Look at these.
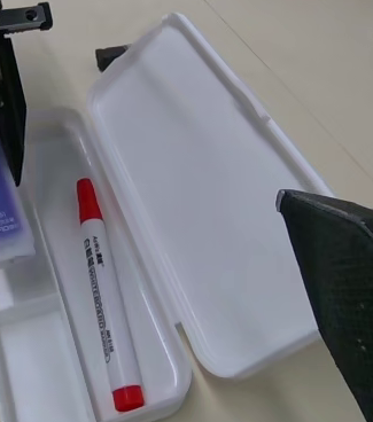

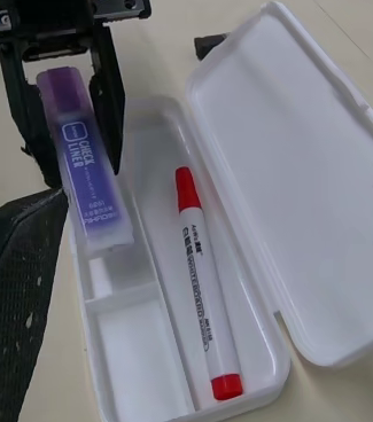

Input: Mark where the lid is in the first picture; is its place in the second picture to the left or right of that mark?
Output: right
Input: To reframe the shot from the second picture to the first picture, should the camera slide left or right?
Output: right
